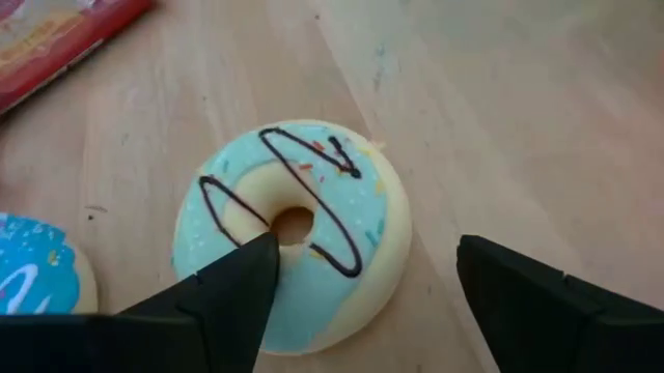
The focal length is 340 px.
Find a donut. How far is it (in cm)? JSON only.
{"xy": [301, 164], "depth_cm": 11.4}
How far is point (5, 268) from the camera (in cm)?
10.9
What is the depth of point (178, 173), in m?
0.157
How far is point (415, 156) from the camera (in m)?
0.142
